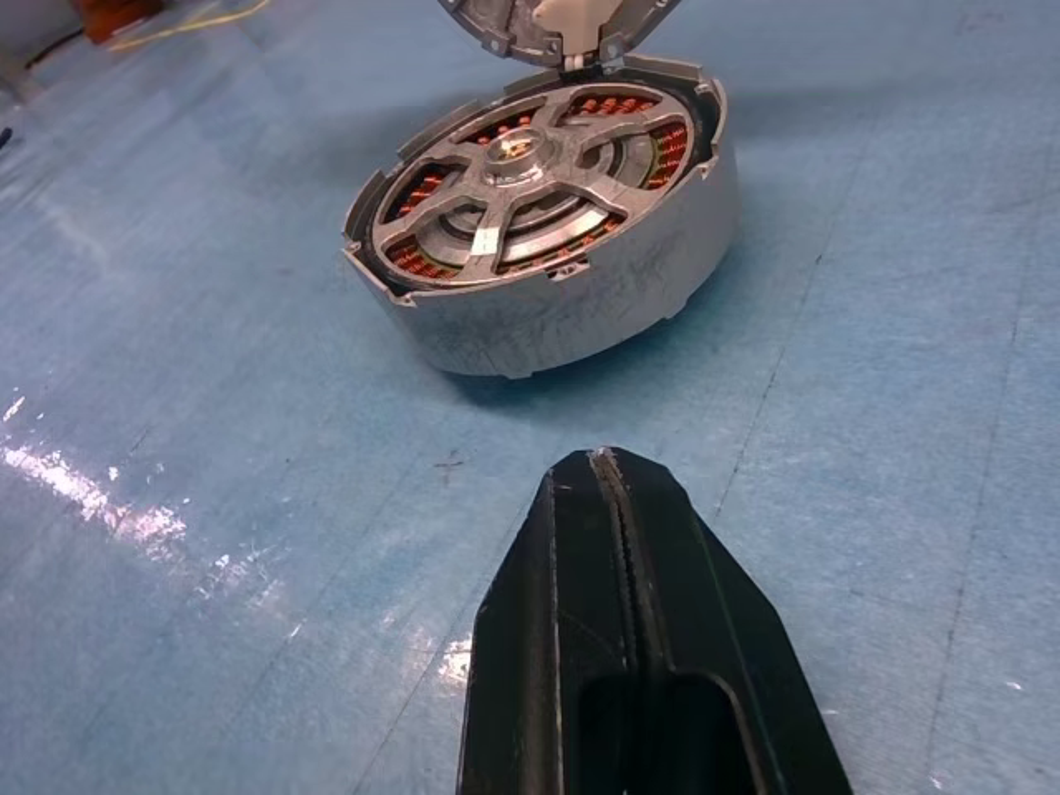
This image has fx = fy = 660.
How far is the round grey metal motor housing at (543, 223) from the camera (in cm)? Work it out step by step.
Physical span ≈ 8.0 cm
Opposite edges: (377, 299), (725, 141)
Span in pixels = √((725 - 377)² + (299 - 141)²) = 382 px
Distance = focal length · physical span / span in pixels = 660 · 8.0 / 382 = 13.8 cm
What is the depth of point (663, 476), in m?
0.088
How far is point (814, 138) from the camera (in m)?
0.176
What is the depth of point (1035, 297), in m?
0.122
